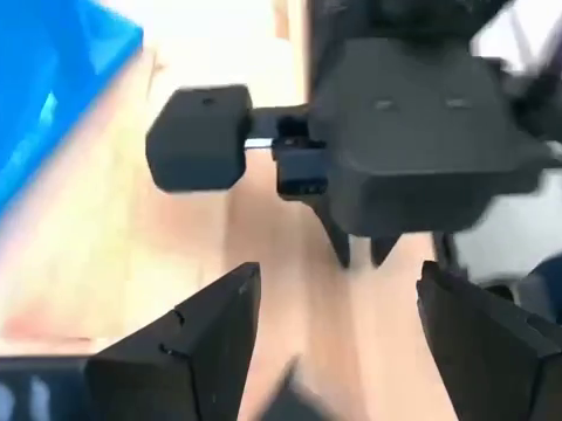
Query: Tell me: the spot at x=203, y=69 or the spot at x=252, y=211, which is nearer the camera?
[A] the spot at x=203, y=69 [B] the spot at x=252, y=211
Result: B
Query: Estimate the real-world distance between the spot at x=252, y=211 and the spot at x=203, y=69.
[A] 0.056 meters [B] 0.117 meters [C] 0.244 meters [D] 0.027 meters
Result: B
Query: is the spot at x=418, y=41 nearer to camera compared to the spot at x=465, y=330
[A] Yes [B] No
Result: B
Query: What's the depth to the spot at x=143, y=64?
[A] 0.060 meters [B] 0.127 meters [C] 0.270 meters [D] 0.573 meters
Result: C
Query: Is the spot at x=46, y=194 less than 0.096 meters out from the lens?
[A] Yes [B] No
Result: B
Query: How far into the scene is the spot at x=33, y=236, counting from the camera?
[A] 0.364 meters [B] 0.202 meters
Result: B
